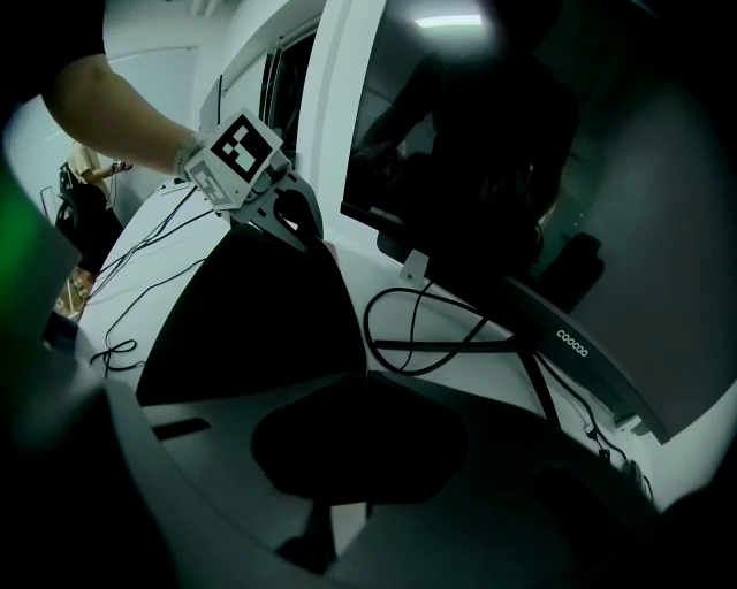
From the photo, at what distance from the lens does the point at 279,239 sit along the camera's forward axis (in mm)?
214

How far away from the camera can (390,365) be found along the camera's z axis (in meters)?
0.180

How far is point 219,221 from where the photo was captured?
38.9cm

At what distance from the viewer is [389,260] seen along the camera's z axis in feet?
1.209

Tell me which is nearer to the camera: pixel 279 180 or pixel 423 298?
pixel 279 180

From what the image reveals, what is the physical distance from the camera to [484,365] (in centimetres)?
20.0

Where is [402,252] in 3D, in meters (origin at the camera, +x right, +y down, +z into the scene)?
(0.065, -0.067, 0.318)

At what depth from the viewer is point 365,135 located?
16.4 cm

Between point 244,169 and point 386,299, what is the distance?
0.246 meters

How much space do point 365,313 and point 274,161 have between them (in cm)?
22.0

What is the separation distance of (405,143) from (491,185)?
0.093 m

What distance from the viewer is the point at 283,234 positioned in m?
0.213

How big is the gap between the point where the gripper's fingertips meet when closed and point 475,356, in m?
0.190

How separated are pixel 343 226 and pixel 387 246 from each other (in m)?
0.207

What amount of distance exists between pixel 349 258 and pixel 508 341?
1.024ft

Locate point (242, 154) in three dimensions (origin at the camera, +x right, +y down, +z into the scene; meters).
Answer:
(-0.125, -0.134, 0.125)

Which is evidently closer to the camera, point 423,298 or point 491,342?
point 491,342

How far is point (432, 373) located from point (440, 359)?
0.023m

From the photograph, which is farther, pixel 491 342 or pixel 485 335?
pixel 485 335

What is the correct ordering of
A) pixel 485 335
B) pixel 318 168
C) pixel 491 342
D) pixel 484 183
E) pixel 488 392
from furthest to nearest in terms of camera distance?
pixel 318 168 > pixel 485 335 > pixel 491 342 > pixel 488 392 > pixel 484 183

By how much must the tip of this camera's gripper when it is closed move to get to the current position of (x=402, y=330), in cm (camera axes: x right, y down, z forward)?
(5.4, 0.4, 12.0)

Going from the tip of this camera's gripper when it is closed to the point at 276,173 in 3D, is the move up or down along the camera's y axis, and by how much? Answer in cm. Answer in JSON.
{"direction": "up", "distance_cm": 18.9}

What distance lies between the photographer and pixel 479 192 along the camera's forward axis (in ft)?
0.409

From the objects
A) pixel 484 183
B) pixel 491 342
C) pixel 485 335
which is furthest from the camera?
pixel 485 335

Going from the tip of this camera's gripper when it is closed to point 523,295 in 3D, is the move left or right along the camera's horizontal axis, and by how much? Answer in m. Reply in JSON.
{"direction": "right", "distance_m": 0.150}

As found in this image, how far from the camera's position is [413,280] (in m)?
0.314

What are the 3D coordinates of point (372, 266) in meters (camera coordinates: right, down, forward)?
(0.009, -0.043, 0.338)
